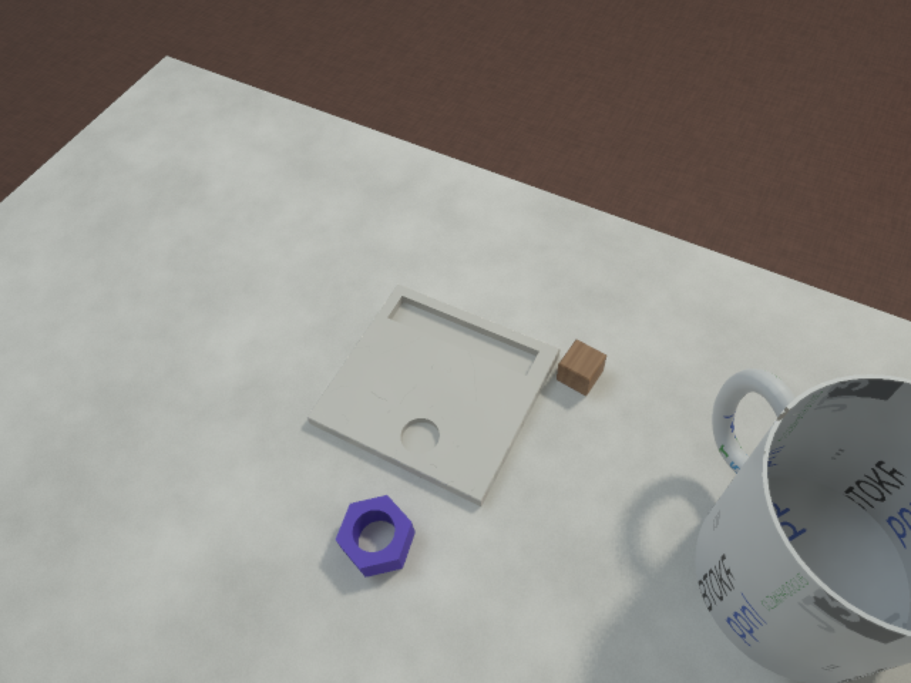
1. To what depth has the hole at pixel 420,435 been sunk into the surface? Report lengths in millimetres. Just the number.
5
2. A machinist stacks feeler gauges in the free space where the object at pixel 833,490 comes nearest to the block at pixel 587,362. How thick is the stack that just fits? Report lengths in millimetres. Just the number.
64
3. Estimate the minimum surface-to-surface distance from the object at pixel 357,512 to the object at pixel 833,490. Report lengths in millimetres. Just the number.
135
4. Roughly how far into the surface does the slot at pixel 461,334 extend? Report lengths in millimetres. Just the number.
7
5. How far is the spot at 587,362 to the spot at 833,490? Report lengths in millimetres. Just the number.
133
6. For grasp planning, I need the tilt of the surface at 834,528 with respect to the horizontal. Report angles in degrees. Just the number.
0
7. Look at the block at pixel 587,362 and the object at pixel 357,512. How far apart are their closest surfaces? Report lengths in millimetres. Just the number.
112
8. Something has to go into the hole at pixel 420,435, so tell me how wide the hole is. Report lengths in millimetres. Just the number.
21
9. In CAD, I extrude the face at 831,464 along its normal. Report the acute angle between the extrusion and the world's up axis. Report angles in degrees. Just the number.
90
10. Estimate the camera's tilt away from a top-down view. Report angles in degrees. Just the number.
32
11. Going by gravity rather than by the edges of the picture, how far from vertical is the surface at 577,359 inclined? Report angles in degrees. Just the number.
90
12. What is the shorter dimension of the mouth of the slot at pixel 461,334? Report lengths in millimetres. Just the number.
17
